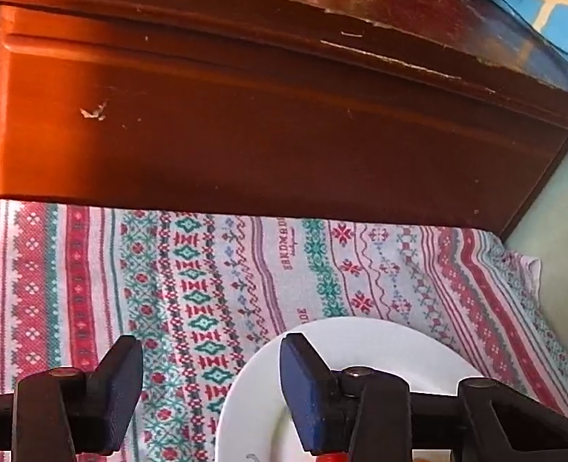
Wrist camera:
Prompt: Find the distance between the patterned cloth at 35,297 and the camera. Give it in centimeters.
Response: Approx. 28.3 centimeters

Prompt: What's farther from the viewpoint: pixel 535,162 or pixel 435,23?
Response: Pixel 535,162

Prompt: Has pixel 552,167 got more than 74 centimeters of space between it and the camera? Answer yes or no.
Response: No

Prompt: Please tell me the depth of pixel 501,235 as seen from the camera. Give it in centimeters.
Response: Approx. 50.3 centimeters

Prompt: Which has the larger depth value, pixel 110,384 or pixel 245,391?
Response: Pixel 245,391

